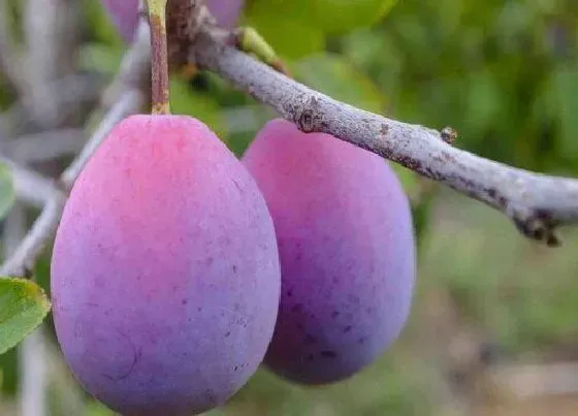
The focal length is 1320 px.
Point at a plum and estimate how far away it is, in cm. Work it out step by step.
Location: (333, 252)
Opposite edges: (319, 134), (348, 376)
Size in pixels = √((348 − 319)² + (376 − 134)²) = 244 px
Physical size ≈ 4.7 cm
Distance from the camera = focal length × physical size ÷ size in pixels = 1320 × 4.7 ÷ 244 = 25.4 cm
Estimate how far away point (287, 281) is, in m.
0.25
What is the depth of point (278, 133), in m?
0.26
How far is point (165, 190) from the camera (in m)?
0.22
